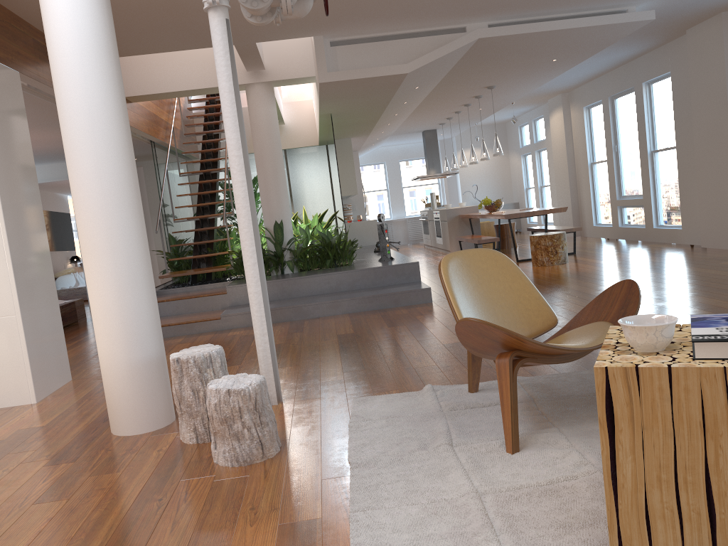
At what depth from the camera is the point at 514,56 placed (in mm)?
7226

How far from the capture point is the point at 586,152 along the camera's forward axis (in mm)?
11349

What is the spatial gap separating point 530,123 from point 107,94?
1217cm

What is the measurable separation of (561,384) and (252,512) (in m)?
1.72

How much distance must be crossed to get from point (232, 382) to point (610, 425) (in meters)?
1.60

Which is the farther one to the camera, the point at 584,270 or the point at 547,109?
the point at 547,109

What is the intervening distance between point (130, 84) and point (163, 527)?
238 inches

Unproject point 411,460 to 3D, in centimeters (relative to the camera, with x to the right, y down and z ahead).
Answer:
(19, 73, 245)

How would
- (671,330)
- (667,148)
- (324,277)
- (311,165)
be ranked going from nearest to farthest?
(671,330)
(324,277)
(667,148)
(311,165)

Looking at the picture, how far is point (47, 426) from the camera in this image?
3573mm

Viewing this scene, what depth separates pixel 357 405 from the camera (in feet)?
10.6

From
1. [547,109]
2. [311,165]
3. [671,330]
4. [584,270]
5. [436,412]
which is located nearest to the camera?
[671,330]

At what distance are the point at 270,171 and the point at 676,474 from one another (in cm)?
621

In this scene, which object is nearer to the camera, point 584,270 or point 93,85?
point 93,85

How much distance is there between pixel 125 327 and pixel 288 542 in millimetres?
1648

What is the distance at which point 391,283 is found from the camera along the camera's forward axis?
6.86 metres

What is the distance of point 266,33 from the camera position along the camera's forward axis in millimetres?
5802

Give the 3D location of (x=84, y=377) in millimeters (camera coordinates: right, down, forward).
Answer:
(-2110, 791, 4755)

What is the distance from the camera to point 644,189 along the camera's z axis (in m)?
9.50

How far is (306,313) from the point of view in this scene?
20.4 feet

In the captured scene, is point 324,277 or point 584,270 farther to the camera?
point 584,270

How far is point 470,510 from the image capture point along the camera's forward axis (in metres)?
1.98

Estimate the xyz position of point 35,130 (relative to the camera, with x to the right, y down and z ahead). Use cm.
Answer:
(-374, -162, 717)
